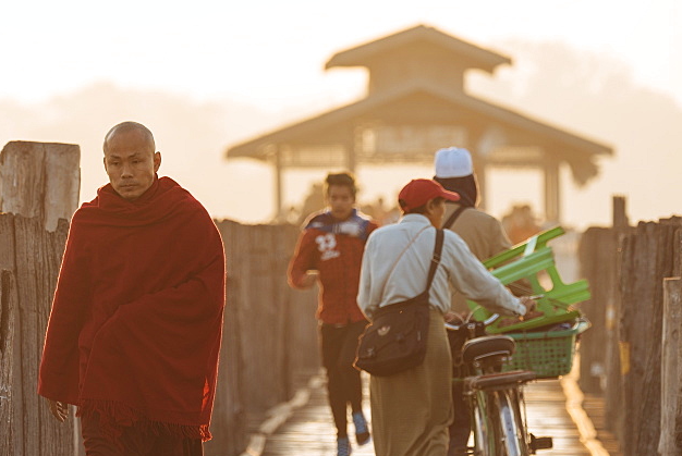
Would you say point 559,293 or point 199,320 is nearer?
point 199,320

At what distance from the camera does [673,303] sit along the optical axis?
16058 millimetres

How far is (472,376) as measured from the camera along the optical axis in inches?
728

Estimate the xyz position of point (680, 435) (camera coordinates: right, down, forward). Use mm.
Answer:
(1463, 897, 15535)

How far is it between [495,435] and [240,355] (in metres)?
8.87

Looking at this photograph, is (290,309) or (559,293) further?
(290,309)

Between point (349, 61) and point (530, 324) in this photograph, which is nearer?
point (530, 324)

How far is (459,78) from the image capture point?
7264 centimetres

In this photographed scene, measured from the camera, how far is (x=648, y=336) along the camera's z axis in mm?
19338

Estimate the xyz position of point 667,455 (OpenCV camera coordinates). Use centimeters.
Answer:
(143, 100, 1581)

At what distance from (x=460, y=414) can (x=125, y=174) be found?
595 centimetres

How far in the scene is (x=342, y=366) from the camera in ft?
76.5

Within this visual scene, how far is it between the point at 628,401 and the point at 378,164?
53714 mm

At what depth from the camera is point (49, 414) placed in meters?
16.0

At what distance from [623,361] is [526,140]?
47770mm

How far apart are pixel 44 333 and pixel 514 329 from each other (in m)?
2.82

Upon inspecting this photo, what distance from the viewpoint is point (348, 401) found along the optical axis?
23.8 m

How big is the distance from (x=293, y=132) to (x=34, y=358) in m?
52.1

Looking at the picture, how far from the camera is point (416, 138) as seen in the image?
227 ft

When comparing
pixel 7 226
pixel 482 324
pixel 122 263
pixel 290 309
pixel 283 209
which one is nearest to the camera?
pixel 122 263

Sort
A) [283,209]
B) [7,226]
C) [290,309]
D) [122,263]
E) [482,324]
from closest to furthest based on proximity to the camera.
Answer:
1. [122,263]
2. [7,226]
3. [482,324]
4. [290,309]
5. [283,209]

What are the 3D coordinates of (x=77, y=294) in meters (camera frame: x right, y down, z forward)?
(-0.99, 0.25, 13.49)

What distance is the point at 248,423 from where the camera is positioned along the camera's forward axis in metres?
29.8
